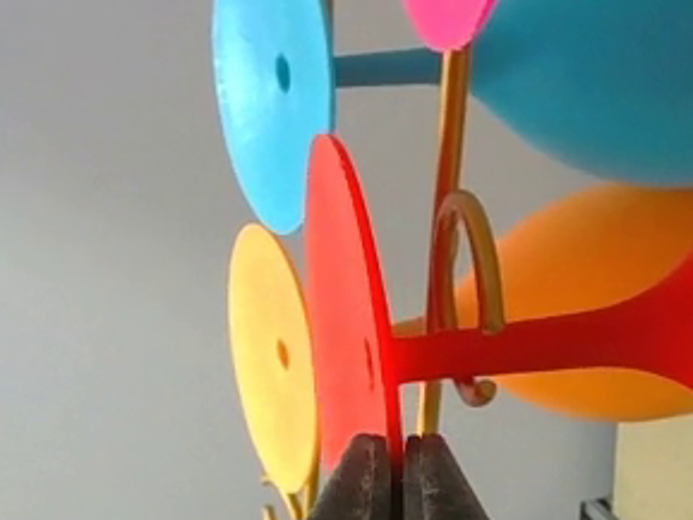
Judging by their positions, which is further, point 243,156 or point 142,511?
point 142,511

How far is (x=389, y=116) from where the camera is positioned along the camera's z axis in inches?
28.68

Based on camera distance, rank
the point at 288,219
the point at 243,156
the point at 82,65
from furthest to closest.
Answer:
the point at 82,65
the point at 243,156
the point at 288,219

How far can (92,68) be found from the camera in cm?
67.7

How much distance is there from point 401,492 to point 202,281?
0.615m

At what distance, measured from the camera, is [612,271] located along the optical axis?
299 millimetres

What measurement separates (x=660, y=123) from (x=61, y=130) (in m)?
0.490

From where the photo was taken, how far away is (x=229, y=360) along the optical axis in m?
0.748

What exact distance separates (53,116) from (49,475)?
25.1 centimetres

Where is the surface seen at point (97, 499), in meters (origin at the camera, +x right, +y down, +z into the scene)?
(-0.179, 0.174, 0.751)

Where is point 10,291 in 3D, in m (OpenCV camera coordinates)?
(-0.220, 0.022, 0.700)

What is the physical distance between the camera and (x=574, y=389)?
11.84 inches

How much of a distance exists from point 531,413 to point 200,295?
0.283 m

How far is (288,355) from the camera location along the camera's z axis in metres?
0.282

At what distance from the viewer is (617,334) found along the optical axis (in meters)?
0.145

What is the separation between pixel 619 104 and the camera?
26.9 cm

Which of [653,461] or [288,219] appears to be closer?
[288,219]

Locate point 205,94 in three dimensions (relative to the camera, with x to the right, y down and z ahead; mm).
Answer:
(-91, -107, 697)

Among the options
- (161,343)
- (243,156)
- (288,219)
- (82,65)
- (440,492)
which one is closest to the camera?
(440,492)

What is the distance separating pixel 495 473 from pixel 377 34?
36.1 cm

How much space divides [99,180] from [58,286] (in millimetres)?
76

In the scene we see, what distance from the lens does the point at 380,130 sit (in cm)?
73.0

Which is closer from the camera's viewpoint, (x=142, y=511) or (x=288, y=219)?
(x=288, y=219)
